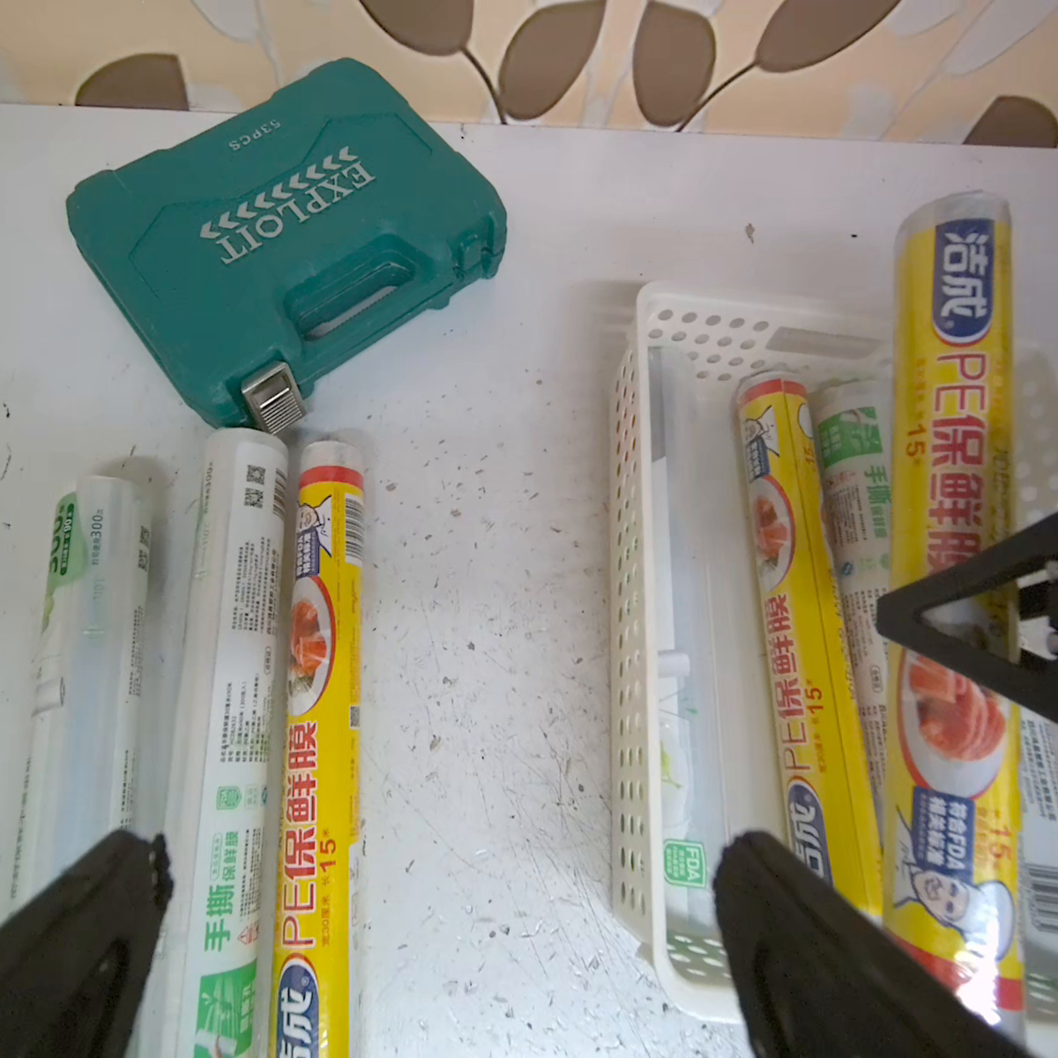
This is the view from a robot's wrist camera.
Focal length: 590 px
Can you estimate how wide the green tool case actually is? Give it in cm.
It's about 24.1 centimeters across.
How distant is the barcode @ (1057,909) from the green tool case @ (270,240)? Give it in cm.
About 53.6 centimeters, straight-line.
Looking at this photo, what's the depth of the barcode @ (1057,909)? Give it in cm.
Looks like 27.8 centimeters.
